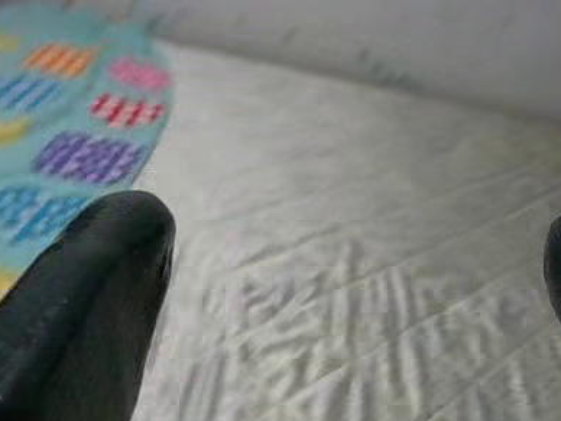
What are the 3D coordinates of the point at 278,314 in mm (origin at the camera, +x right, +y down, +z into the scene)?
(-1, 110, 623)

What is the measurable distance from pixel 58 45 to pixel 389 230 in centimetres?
72.0

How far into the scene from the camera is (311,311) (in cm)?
63.4

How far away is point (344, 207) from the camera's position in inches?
32.78

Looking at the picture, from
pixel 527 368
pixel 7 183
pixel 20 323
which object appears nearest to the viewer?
pixel 20 323

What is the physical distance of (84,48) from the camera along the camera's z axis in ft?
3.691

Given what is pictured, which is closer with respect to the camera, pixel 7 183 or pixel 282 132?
pixel 7 183

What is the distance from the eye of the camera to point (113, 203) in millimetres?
92

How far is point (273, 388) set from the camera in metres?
0.539

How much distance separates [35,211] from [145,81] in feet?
1.434

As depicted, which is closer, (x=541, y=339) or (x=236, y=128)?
(x=541, y=339)

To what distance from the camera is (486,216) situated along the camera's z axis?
88.6 centimetres

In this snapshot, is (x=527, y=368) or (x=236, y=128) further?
(x=236, y=128)

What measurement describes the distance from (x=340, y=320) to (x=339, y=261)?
0.353 feet

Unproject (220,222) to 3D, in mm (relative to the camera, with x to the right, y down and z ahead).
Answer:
(-74, 14, 749)

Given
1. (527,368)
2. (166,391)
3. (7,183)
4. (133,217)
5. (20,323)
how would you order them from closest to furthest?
(20,323) → (133,217) → (166,391) → (527,368) → (7,183)

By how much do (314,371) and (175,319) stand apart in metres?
0.147

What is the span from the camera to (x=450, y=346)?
0.622 meters

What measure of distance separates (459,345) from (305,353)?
0.574 ft

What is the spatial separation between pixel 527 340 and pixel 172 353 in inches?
15.51

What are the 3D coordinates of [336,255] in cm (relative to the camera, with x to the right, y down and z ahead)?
(7.0, 5.6, 72.9)

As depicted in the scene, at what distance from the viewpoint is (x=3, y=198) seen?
2.330ft

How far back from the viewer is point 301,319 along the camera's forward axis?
2.042 ft
